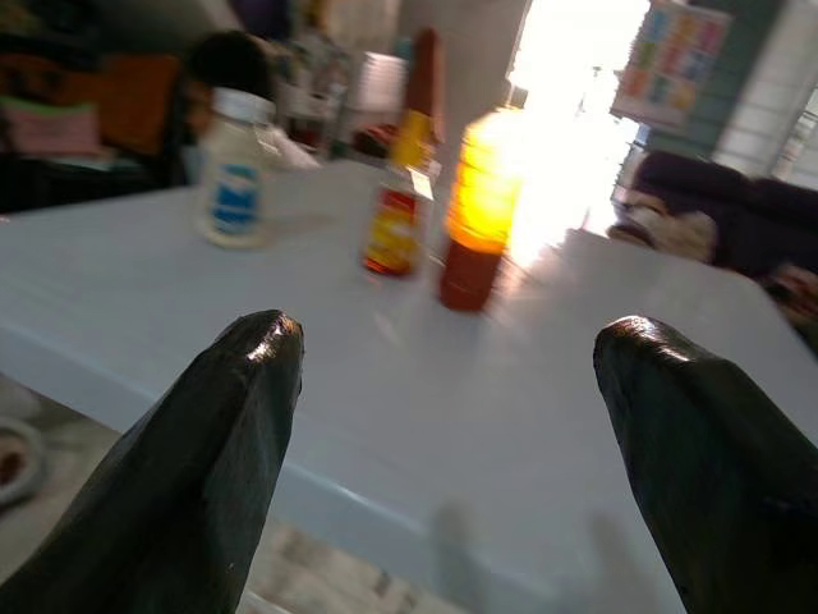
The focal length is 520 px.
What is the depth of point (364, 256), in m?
0.510
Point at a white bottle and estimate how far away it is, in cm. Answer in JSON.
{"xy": [237, 160], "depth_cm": 45.4}
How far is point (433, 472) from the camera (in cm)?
27.0
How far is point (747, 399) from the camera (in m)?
0.067
